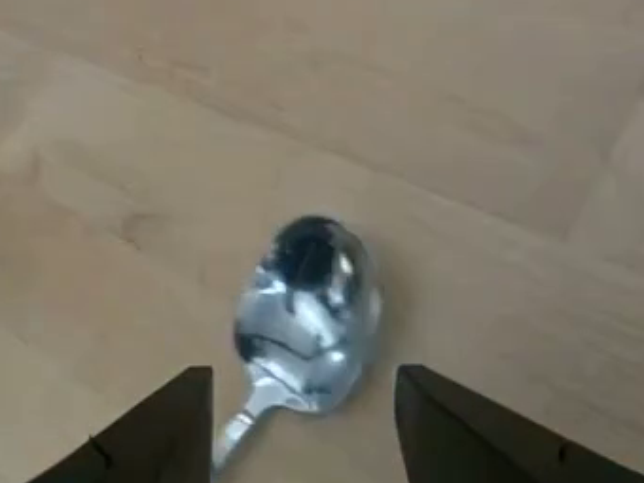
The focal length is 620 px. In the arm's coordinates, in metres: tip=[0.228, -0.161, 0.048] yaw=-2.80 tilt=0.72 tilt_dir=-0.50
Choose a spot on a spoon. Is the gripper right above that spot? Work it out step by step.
Spoon: pixel (296, 324)
Going straight down, the gripper lands at: (370, 387)
Offset right in the picture: about -0.014 m
Offset up in the picture: about 0.015 m
Picture right, in the arm's axes = (cos(yaw), sin(yaw)) = (cos(-2.80), sin(-2.80)) = (-0.942, -0.335)
Picture up, in the arm's axes = (-sin(yaw), cos(yaw)) = (0.335, -0.942)
Move = offset right * picture right + offset up * picture up = -0.014 * (-0.942, -0.335) + 0.015 * (0.335, -0.942) = (0.018, -0.009) m
Target = tip + move = (0.228, -0.161) + (0.018, -0.009) = (0.246, -0.170) m
Length of the move = sqrt(0.018^2 + (-0.009)^2) = 0.02012 m
Lined up (within 0.02 m)? 0.02012 >= 0.02, so no
